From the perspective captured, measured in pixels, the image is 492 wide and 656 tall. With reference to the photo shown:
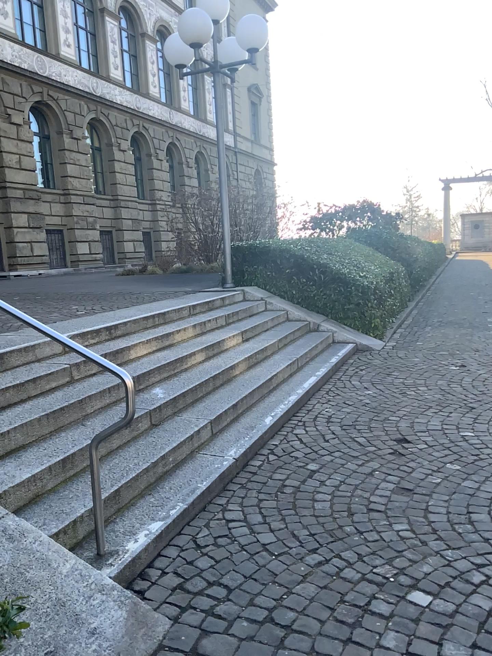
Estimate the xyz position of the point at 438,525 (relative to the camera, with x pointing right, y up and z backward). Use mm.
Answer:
(1023, -1082, -2881)

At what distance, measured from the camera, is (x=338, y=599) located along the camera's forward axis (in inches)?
91.7

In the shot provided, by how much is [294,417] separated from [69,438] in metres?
2.03

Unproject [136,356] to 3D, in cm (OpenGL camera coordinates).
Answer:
(-95, -31, -476)

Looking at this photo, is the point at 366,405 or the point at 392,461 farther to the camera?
the point at 366,405

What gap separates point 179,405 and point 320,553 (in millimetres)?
1916

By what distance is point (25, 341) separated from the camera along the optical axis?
433 centimetres

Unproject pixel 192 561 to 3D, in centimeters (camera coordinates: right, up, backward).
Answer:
(-26, -117, -264)

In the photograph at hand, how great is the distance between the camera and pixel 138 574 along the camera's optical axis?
2529 mm

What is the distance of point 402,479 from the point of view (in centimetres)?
347

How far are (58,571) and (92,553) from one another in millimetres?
280

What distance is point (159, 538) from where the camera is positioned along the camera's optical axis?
2.78 metres

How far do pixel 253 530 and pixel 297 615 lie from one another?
692mm

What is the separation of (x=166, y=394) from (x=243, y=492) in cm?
120

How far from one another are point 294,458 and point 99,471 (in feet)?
4.55

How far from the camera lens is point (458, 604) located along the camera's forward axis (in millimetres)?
2250

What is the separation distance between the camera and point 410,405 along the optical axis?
4.91m

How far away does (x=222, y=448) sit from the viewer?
384cm

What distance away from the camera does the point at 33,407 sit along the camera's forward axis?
3498 mm
